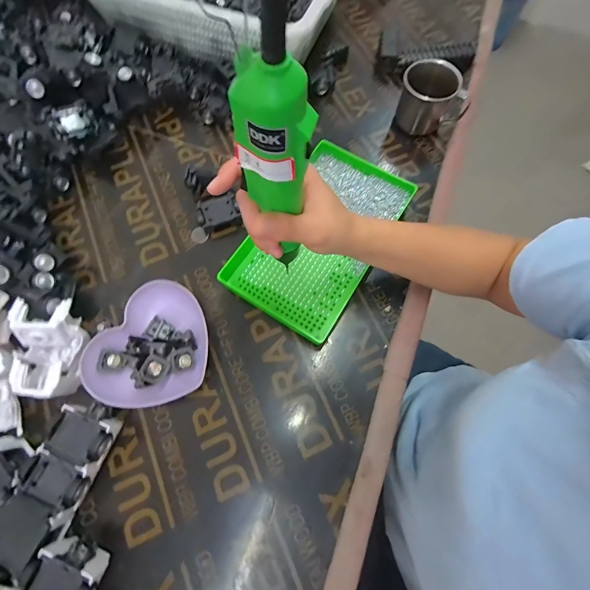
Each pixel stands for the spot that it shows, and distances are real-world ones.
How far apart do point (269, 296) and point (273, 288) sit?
11 mm

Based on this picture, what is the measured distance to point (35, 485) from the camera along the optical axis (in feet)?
1.043

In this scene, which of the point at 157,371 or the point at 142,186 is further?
the point at 142,186

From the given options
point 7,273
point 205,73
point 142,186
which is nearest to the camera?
point 7,273

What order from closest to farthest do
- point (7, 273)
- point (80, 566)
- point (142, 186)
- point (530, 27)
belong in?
point (80, 566), point (7, 273), point (142, 186), point (530, 27)

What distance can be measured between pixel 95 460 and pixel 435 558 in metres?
0.324

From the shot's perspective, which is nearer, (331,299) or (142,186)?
(331,299)

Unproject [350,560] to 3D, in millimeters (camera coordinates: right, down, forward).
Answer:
(56, 265, 322)

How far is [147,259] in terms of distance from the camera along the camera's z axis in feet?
1.408

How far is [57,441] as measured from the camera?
0.329 m

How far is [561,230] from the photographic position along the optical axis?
11.09 inches

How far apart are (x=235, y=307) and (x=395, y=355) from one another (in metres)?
0.206

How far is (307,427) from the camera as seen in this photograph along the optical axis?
0.361 metres

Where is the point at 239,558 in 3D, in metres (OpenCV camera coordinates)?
(-0.055, 0.265, 0.326)

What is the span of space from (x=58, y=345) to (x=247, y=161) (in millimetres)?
347

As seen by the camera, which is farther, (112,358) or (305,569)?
(112,358)

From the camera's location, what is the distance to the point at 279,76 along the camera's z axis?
0.137 meters

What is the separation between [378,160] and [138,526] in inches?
21.60

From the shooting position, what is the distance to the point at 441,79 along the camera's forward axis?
439mm

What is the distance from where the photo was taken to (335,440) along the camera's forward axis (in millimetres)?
355

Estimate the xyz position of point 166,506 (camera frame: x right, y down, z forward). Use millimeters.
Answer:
(-135, 223, 342)

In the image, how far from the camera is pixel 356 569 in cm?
31.9

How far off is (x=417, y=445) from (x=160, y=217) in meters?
0.454
